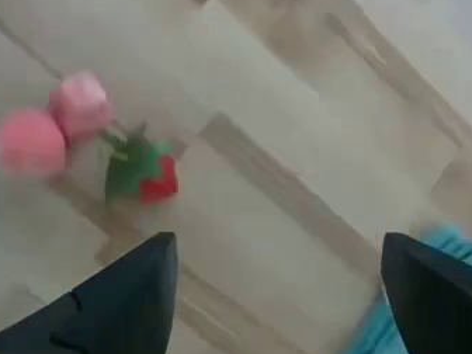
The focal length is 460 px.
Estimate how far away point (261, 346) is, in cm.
25.0
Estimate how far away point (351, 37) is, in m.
0.27
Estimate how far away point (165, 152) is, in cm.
23.9
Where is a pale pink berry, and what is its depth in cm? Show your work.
Position in the image: (77, 104)
Edge pixels: (64, 80), (96, 132)
Span in the image = √((96 - 64)² + (132 - 80)²) = 61 px
True span ≈ 2.7 cm
Distance = focal length × true span / span in the image = 460 × 2.7 / 61 = 20.4 cm
